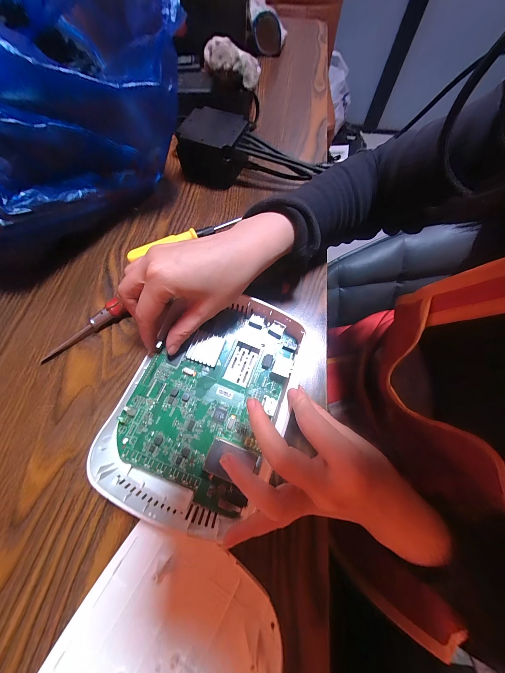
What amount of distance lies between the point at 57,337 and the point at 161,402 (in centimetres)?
14.0

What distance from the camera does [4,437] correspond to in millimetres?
208

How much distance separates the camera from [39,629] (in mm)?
163

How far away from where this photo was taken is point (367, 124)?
130.1 centimetres

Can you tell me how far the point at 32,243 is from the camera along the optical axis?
24.6 cm

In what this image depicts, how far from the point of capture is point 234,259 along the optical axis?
0.18m

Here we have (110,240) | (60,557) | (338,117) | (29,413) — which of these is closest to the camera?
(60,557)

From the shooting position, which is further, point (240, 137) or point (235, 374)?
point (240, 137)

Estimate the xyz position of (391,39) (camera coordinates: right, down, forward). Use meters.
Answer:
(0.574, -1.230, 0.992)

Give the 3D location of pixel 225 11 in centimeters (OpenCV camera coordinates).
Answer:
(-4.3, -52.8, 38.9)

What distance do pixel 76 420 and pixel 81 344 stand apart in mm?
75

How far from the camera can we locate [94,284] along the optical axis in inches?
10.57

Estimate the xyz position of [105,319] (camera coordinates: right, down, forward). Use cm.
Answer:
(-15.0, -1.8, 24.4)

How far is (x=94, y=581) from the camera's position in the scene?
172mm

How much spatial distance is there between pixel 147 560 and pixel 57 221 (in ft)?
1.06

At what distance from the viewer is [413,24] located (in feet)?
3.35

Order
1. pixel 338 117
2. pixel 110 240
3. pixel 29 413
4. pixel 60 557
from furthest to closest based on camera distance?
1. pixel 338 117
2. pixel 110 240
3. pixel 29 413
4. pixel 60 557

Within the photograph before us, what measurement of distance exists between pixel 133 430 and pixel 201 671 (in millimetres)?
158

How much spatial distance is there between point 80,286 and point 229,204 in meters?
0.21

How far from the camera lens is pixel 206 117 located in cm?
30.3

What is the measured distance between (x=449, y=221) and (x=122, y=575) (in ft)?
1.42

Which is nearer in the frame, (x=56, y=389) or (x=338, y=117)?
(x=56, y=389)
